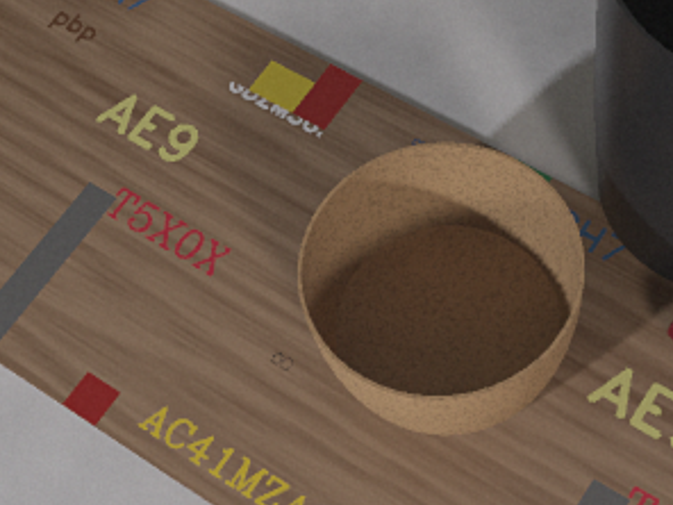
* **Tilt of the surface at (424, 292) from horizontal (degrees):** 0
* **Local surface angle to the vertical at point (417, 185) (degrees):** 5
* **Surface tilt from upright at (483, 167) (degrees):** 2
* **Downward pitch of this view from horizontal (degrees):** 62
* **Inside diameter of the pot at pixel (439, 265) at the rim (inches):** 4.4
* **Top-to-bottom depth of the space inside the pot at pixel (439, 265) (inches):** 2.3
